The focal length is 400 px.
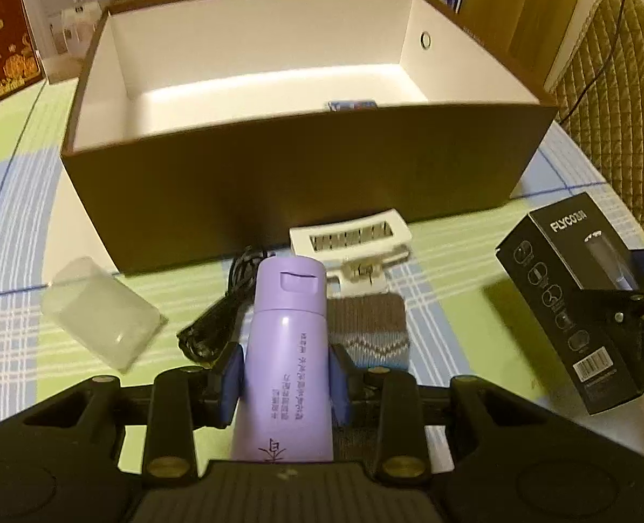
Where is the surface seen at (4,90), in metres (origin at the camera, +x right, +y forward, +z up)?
(-0.411, 0.368, 0.225)

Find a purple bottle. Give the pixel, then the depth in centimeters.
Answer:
[287, 344], 13.5 centimeters

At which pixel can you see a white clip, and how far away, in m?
[351,241], 0.284 m

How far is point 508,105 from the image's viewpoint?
23.9 centimetres

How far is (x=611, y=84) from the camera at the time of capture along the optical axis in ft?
2.131

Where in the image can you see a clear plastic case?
(103, 314)

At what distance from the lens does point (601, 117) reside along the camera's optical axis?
70.4cm

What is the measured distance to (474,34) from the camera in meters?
0.318

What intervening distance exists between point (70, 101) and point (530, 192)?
1.721ft

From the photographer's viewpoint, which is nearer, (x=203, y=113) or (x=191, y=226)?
(x=191, y=226)

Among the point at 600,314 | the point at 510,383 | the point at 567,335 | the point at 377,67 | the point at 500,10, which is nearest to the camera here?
the point at 600,314

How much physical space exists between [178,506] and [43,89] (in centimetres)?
54.6

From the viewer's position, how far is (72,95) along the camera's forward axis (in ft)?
1.270

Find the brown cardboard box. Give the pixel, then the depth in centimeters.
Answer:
(297, 182), 24.5 centimeters

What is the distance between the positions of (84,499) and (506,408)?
8.7 cm

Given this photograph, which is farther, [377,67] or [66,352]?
[377,67]

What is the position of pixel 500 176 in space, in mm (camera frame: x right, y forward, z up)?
(151, 308, 70)

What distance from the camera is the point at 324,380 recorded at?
0.134 m

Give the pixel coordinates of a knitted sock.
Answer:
(370, 333)

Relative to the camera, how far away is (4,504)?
0.124 feet

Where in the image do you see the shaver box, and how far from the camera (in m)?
(567,301), 0.195 m

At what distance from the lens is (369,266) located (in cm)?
27.6

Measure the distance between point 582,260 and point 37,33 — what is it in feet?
1.884
